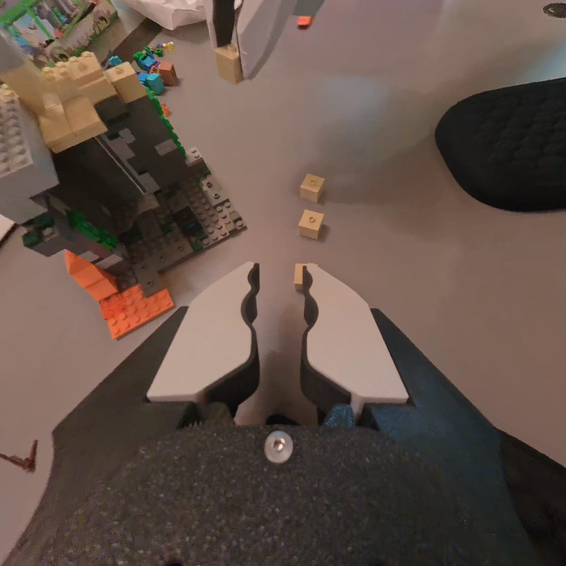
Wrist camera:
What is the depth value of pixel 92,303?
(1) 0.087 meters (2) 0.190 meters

2

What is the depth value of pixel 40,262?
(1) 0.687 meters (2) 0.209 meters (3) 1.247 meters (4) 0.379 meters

2

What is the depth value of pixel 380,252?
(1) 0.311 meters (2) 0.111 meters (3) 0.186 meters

3

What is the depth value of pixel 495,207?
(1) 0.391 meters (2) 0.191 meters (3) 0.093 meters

2

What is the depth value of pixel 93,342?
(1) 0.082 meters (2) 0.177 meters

2

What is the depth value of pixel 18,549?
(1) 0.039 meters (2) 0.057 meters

1

